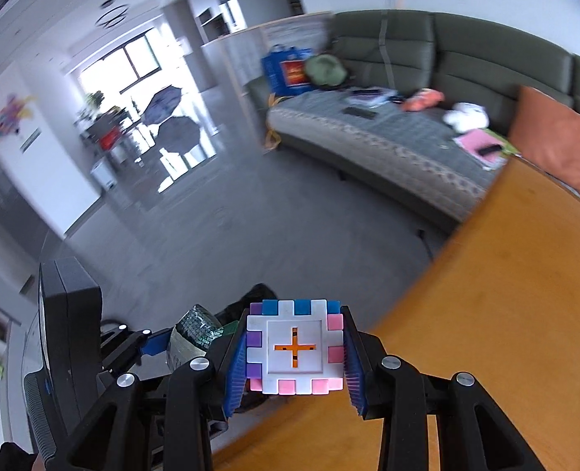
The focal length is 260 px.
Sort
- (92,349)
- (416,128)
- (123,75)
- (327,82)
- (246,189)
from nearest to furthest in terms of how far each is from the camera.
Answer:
1. (92,349)
2. (416,128)
3. (327,82)
4. (246,189)
5. (123,75)

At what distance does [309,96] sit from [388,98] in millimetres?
491

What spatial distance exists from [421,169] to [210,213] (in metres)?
1.28

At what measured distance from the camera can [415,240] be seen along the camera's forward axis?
1.08 m

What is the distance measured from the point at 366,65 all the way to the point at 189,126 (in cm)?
269.6

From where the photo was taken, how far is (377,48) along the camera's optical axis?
1.16m

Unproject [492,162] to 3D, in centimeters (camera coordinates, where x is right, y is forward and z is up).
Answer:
(72.9, 67.4, 28.2)

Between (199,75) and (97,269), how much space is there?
4224 millimetres

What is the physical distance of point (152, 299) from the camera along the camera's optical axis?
4.163 feet

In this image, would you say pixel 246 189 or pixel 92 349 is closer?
pixel 92 349

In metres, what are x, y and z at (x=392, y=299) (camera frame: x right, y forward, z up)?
(0.409, 0.931, -0.250)

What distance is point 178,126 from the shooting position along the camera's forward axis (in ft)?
10.90

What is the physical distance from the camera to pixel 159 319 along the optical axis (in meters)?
1.16

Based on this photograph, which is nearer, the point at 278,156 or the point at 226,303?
the point at 226,303

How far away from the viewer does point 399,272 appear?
99.9 cm

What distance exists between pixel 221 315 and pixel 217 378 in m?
0.82

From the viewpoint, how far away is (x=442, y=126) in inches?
34.76

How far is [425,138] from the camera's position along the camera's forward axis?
0.85 m

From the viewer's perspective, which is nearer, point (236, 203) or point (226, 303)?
point (226, 303)

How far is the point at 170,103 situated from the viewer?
361.6 centimetres

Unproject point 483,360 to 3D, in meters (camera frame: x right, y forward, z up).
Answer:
(0.194, 0.176, -0.122)

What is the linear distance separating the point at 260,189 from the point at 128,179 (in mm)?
2073

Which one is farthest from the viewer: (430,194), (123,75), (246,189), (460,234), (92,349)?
(123,75)
